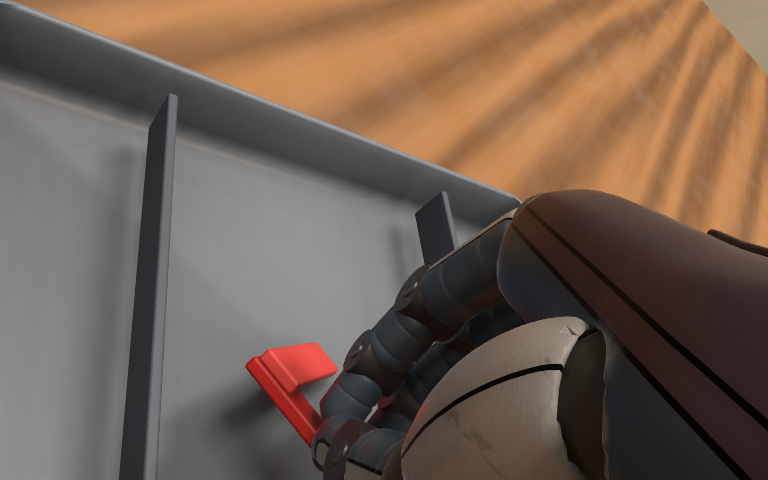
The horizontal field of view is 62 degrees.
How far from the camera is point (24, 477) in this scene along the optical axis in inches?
5.71

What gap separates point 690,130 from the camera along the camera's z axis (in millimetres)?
622

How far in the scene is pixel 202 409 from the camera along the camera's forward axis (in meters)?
0.18

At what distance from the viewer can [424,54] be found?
1.219 feet

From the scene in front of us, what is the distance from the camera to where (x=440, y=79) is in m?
0.37

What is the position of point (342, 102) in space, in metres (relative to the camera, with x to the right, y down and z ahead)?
(-0.019, -0.064, 0.298)

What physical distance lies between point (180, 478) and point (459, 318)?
86 millimetres

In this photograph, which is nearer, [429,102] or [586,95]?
[429,102]

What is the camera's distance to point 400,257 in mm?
262

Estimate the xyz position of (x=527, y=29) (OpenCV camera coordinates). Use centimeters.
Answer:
(11.1, -16.3, 49.4)

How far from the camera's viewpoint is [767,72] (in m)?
3.44

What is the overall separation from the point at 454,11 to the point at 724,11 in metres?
3.62

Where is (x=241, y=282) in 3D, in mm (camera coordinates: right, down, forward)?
(-46, 14, 208)

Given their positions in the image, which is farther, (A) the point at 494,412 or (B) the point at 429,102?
(B) the point at 429,102

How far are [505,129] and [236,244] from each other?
220mm

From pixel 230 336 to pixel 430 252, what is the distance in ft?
0.29

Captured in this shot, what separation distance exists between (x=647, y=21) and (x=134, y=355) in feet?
2.46

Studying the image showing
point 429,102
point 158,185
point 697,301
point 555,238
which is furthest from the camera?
point 429,102

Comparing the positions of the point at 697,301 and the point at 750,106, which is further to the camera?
the point at 750,106

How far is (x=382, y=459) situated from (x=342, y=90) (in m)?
0.22

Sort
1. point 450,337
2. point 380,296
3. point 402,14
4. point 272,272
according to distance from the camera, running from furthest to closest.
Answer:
point 402,14 → point 380,296 → point 272,272 → point 450,337

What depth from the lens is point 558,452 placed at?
74 mm

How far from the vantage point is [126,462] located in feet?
0.47
